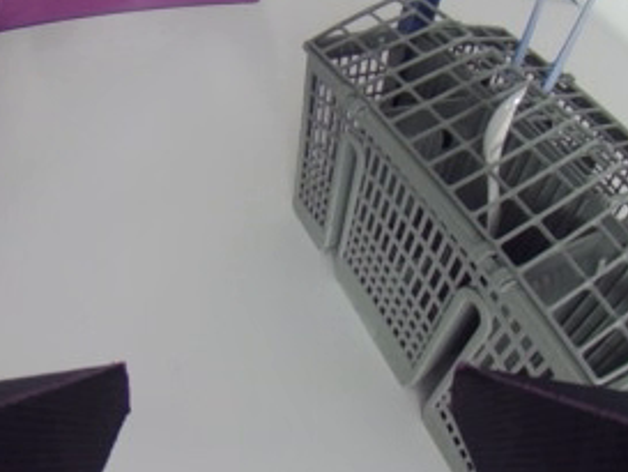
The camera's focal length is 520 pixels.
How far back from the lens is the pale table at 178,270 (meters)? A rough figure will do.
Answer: 0.30 meters
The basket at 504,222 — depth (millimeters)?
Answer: 189 millimeters
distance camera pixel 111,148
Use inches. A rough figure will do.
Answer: 15 inches
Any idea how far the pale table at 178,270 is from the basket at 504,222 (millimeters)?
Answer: 192 millimeters
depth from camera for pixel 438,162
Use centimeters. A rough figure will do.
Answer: 21 centimeters
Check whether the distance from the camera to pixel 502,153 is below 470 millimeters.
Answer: Yep
